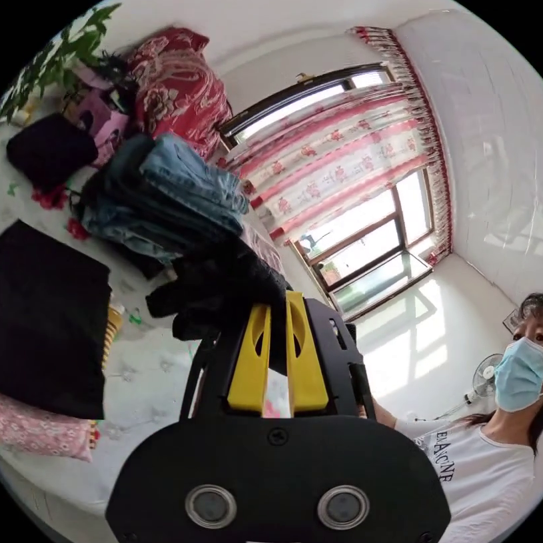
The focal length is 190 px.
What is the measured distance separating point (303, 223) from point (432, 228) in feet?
8.521

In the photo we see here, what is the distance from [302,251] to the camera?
2761 millimetres

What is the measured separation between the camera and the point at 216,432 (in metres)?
0.042

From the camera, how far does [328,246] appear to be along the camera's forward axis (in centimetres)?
286.4

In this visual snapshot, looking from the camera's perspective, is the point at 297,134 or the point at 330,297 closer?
the point at 297,134

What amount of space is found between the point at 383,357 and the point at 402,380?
0.463 meters

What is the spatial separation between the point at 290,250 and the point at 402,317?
2.098m

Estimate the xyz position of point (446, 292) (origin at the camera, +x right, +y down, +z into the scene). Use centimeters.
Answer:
(288.8, 25.7, 223.3)

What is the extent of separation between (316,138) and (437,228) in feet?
8.263

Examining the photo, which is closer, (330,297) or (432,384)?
(432,384)

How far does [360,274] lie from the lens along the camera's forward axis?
120.62 inches

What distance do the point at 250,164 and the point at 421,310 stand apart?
314.3 cm

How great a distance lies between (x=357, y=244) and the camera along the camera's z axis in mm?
2883

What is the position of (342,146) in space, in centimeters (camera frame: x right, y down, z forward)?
(75.9, -141.9, 175.7)

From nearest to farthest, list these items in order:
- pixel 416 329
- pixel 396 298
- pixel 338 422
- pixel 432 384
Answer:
1. pixel 338 422
2. pixel 432 384
3. pixel 416 329
4. pixel 396 298

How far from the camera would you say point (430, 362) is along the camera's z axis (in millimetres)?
1761

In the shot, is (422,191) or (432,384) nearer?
(432,384)

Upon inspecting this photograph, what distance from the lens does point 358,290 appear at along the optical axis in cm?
308.8

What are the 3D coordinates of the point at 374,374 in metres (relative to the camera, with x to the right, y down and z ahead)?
(1.473, 1.444, 2.163)

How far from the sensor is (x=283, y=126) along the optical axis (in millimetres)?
1565

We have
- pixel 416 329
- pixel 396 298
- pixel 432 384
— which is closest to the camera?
pixel 432 384

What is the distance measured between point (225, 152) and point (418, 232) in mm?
3363

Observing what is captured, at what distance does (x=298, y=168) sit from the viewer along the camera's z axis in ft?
6.191
